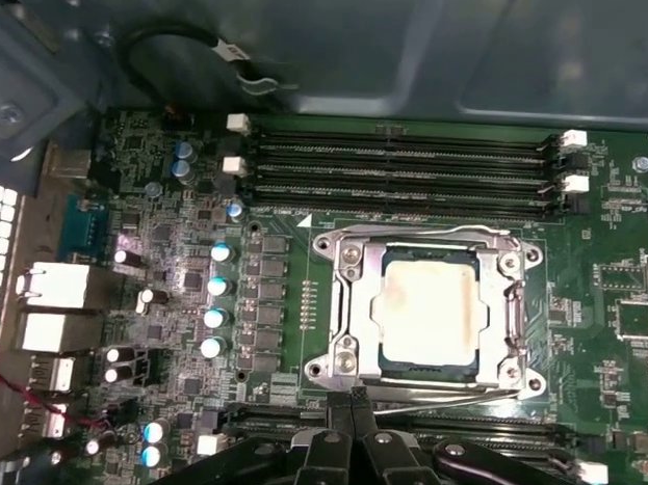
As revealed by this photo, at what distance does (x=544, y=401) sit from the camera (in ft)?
0.569

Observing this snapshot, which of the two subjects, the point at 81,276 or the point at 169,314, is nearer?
the point at 81,276

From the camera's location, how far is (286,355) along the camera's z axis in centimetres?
17.9

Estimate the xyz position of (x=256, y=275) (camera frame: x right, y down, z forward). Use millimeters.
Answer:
(-30, 15, 185)

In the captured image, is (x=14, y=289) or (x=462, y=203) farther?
(x=462, y=203)

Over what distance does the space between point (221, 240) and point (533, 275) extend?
142 mm

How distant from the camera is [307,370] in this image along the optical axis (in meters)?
0.176

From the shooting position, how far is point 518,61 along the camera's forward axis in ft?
0.508

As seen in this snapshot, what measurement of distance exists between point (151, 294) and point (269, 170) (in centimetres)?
7.5

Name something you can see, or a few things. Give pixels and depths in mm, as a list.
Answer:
- silvery cpu cover (352, 301): 178 mm

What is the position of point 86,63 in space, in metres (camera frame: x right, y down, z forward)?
(-0.086, -0.065, 0.149)

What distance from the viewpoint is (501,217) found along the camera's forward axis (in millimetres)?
187

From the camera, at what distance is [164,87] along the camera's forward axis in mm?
181

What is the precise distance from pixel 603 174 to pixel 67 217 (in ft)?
0.805

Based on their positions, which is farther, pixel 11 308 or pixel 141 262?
pixel 141 262

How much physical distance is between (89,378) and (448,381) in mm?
155

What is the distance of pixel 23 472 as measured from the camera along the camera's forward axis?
0.153 metres

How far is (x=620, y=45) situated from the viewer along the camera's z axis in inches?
5.61
